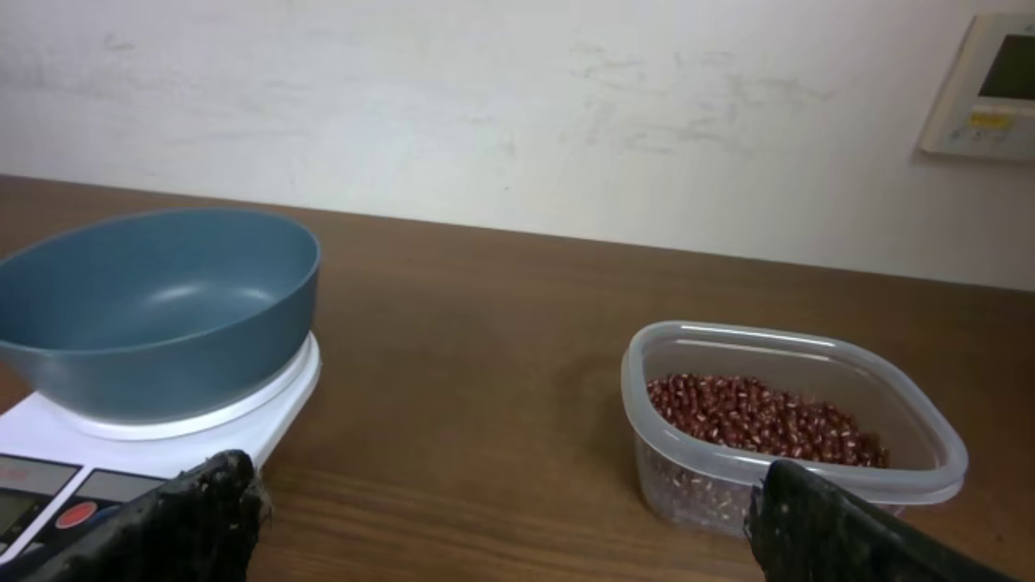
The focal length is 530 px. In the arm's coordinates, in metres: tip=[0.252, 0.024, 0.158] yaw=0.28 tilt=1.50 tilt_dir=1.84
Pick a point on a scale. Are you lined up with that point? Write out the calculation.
Scale: at (81, 463)
Where the gripper would land if lowered straight down: below the image
Error right in the image ≈ -0.218 m
Error up in the image ≈ 0.127 m
Image right, in the arm's axes = (cos(yaw), sin(yaw)) = (cos(0.28), sin(0.28)) = (0.961, 0.276)
Image up, in the arm's axes = (-sin(yaw), cos(yaw)) = (-0.276, 0.961)
Move = error right · image right + error up · image up = -0.218 · (0.961, 0.276) + 0.127 · (-0.276, 0.961) = (-0.245, 0.062) m
Target = tip + move = (0.252, 0.024) + (-0.245, 0.062) = (0.007, 0.086) m
Length of the move = √((-0.245)² + 0.062²) = 0.253 m
Lined up (within 0.02 m)? 0.253 ≥ 0.02, so no
